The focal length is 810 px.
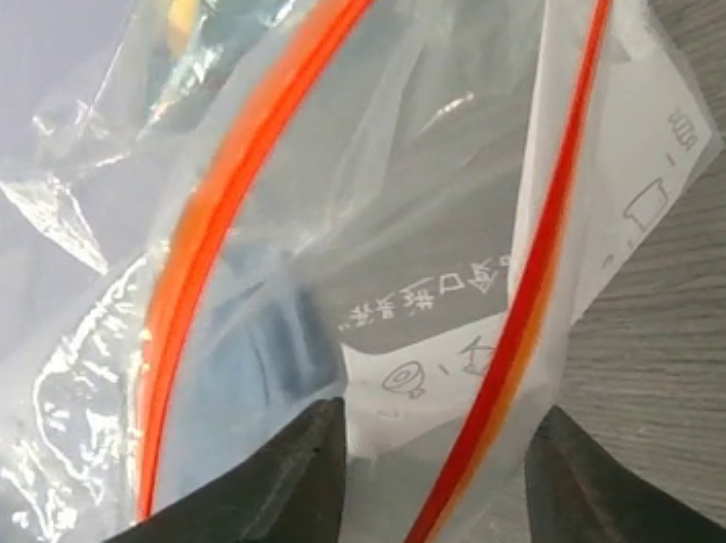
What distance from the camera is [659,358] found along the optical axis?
0.691 ft

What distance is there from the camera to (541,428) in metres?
0.126

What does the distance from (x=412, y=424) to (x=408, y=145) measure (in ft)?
0.170

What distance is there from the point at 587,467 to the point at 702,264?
0.112m

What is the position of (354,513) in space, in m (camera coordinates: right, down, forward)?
(-0.001, 0.043, 0.143)

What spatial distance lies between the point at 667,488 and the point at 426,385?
10.3 centimetres

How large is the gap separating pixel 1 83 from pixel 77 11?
0.303 ft

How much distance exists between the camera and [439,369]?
0.141m

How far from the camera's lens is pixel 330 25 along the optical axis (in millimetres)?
98

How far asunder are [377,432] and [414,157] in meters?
0.051

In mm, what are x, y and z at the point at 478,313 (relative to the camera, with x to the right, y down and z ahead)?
(21, 8, 142)

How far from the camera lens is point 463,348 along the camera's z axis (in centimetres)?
14.1

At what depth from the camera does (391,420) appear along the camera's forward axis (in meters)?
0.142

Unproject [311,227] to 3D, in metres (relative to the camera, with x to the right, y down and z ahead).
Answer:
(-0.009, -0.008, 0.151)

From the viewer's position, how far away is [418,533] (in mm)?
138

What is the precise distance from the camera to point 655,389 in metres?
0.212

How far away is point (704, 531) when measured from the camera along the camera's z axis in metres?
0.081

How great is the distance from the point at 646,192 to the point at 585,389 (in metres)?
0.110
